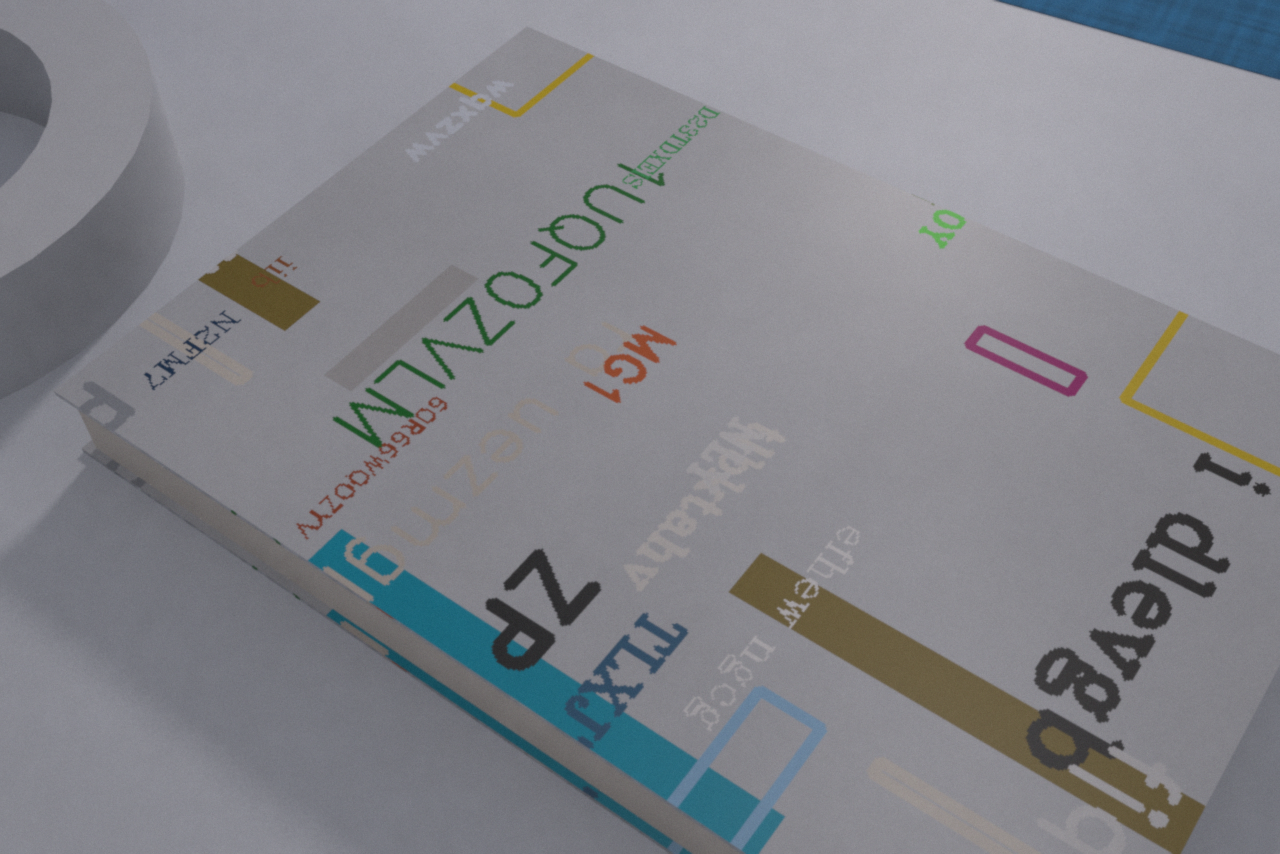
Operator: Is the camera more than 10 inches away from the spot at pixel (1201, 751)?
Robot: Nope
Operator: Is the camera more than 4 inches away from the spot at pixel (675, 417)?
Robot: Yep
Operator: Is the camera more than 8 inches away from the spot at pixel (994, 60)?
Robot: Yep
